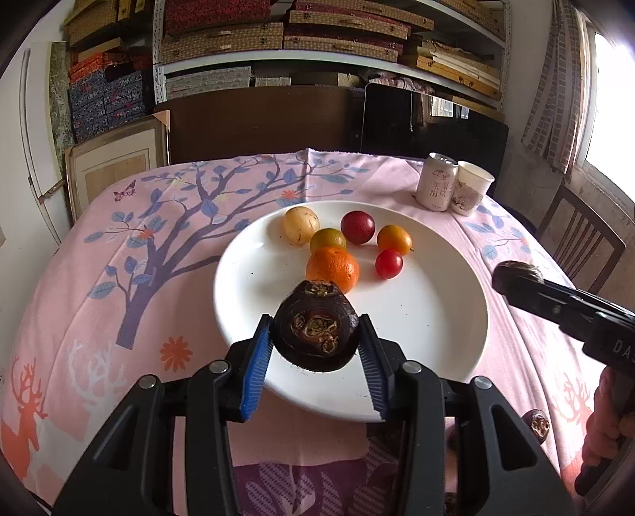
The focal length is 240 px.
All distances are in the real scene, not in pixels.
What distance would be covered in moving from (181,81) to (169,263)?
1.036 metres

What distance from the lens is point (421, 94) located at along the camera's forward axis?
0.847m

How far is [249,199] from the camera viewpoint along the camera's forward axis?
0.365 m

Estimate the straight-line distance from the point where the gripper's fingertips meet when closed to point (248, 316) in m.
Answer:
0.085

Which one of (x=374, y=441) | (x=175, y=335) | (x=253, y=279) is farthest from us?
(x=253, y=279)

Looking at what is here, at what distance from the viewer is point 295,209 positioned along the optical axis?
265 mm

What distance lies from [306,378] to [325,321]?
0.079m

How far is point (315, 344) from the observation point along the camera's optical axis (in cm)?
10.4

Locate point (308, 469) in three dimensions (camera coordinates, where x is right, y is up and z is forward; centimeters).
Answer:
(-0.4, -14.1, 12.1)

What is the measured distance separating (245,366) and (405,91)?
117.5 centimetres

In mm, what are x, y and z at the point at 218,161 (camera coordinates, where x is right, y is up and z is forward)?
(-205, 214, 465)

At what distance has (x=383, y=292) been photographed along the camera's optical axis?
0.774 feet

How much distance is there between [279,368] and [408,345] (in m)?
0.111

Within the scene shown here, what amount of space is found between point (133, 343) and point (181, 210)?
221mm

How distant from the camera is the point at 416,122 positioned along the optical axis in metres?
0.936

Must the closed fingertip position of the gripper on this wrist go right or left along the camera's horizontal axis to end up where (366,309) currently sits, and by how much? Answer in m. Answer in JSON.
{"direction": "right", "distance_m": 0.049}

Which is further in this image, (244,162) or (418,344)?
(244,162)

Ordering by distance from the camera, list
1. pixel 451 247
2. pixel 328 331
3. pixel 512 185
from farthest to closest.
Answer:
pixel 512 185
pixel 451 247
pixel 328 331

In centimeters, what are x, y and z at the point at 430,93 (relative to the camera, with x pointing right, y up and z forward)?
(65.1, 94.4, 101.9)

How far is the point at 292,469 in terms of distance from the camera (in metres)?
0.121

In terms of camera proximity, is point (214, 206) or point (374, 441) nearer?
point (374, 441)

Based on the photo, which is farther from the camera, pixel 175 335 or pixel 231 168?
pixel 231 168

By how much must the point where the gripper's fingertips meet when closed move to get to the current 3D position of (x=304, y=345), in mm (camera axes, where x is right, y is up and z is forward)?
(-4, -3, -26)

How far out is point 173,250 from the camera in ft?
0.874

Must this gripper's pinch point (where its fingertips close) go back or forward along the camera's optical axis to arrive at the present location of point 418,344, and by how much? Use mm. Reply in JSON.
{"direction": "forward", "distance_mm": 60}

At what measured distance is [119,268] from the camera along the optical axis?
23.6 centimetres

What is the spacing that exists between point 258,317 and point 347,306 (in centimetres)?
10.9
